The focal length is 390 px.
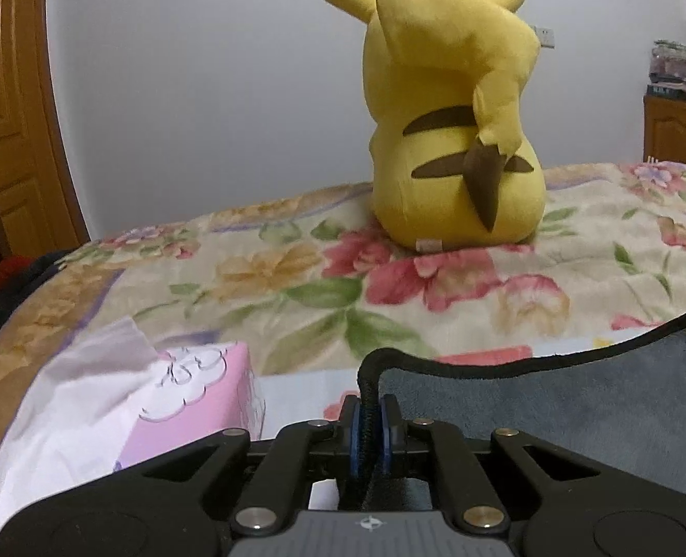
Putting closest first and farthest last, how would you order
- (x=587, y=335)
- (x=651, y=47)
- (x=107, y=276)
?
1. (x=587, y=335)
2. (x=107, y=276)
3. (x=651, y=47)

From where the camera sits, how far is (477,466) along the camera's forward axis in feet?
0.237

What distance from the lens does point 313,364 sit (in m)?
0.304

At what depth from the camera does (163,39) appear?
1.137 meters

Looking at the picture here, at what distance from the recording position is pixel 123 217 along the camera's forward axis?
1452mm

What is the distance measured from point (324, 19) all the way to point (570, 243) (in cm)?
120.0

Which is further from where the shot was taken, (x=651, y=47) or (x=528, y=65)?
(x=651, y=47)

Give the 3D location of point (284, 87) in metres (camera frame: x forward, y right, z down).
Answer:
(1.266, -0.221, -0.694)

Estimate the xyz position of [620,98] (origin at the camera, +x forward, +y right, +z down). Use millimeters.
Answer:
(1220, 1177, -834)

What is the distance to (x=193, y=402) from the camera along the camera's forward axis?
0.163 meters

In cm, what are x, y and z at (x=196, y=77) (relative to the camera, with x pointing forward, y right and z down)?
(122.2, -55.4, -75.7)

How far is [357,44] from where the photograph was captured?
3.933 ft

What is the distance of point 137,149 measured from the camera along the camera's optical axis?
1.326 m

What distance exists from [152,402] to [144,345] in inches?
1.31

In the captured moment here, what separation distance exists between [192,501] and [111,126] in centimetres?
166.3

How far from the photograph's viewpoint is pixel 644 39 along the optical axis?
1.059 m

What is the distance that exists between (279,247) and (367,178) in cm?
94.8

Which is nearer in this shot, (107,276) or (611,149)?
(107,276)

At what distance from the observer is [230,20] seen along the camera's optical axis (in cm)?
113.3

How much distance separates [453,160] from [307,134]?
1.059m

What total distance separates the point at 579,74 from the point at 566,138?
30.2 centimetres

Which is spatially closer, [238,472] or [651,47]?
[238,472]

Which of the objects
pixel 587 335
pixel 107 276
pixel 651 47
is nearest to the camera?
pixel 587 335
